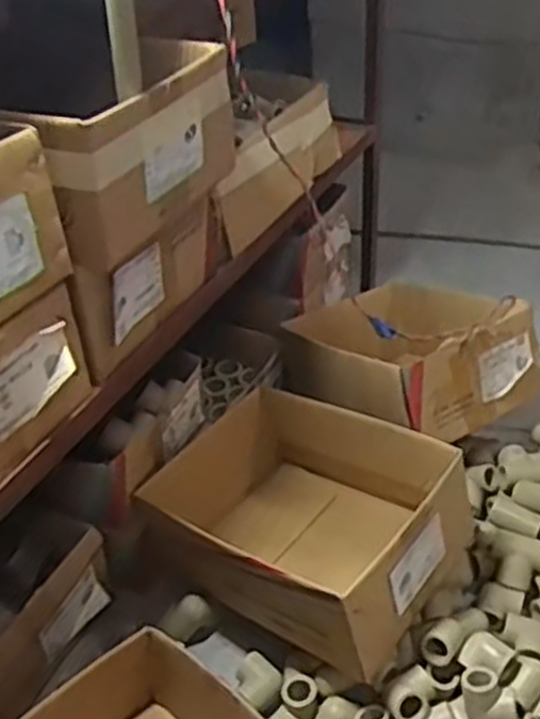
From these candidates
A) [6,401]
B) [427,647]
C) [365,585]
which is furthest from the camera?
[427,647]

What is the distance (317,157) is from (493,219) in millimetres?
763

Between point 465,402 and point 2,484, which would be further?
point 465,402

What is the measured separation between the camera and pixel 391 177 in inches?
73.95

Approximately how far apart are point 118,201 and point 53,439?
203 mm

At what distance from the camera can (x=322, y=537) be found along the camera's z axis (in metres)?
0.959

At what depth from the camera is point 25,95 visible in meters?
1.124

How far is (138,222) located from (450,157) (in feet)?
4.863

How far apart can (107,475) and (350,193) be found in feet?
2.162

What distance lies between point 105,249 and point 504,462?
594 mm

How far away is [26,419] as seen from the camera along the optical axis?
0.666 metres

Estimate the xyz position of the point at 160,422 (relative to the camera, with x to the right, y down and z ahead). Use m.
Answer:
(-0.122, 0.070, 0.940)

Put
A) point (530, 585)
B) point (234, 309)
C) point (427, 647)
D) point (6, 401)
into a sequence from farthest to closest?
point (234, 309) → point (530, 585) → point (427, 647) → point (6, 401)

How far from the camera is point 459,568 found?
0.933 metres

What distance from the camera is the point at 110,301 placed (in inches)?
28.76

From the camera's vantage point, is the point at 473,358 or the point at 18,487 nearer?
the point at 18,487

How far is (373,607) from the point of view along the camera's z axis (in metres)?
0.769

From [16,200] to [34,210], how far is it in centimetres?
1.8

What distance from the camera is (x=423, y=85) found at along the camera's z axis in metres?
1.977

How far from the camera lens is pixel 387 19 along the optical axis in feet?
6.098

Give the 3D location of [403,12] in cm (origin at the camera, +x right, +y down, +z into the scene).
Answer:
(31.1, -81.1, 187.2)

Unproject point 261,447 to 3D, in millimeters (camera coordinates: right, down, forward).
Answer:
(-10, 111, 1044)

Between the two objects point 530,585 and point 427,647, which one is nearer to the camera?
point 427,647
